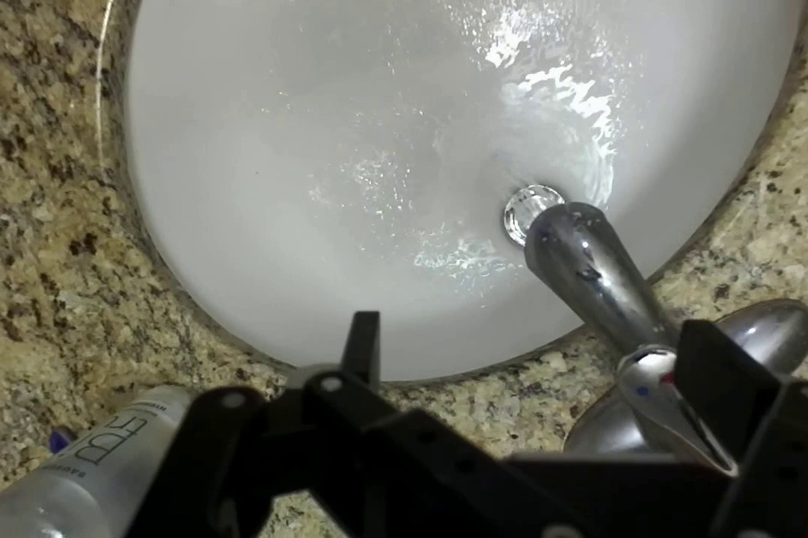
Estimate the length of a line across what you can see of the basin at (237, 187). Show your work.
Real size ~ 36.0 cm
Edges: (135, 190), (726, 190)
Apparent size = 726 - 135 = 591 px
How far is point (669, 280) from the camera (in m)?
0.311
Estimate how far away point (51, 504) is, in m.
0.249
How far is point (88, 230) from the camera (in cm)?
34.0
